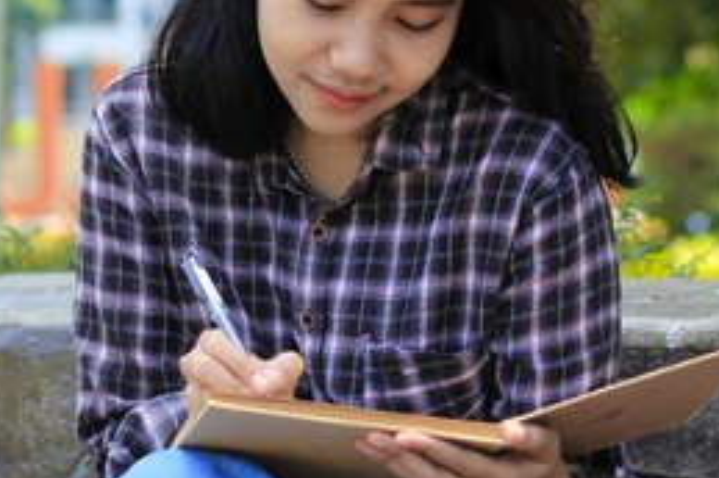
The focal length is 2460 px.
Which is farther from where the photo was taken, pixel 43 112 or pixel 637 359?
pixel 43 112

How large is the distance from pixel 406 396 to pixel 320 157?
290 mm

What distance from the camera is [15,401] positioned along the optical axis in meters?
3.48

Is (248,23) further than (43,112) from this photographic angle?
No

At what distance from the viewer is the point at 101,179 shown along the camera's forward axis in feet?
8.76

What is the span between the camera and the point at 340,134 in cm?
263

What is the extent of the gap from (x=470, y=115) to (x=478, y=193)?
0.10 metres

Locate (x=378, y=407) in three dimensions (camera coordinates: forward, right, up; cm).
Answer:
(256, 2, -18)

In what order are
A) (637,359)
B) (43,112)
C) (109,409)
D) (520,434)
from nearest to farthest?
(520,434)
(109,409)
(637,359)
(43,112)

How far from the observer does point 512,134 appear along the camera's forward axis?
102 inches

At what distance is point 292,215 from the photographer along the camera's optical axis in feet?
8.74

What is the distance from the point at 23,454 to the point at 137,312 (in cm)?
90

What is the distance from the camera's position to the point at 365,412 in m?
2.25

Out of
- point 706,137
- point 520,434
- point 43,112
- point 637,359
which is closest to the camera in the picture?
point 520,434

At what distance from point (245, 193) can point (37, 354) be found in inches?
34.8

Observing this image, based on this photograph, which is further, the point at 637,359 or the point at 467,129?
the point at 637,359

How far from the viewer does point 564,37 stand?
2606 millimetres

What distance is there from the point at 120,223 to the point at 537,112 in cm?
46

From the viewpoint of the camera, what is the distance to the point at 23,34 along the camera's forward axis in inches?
2524

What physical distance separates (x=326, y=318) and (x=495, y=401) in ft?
0.66

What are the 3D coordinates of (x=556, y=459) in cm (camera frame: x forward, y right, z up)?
(230, 19, -21)

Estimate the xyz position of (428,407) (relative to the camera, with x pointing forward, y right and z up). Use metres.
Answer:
(2.56, 0.07, -0.18)

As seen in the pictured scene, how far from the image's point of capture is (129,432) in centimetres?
254
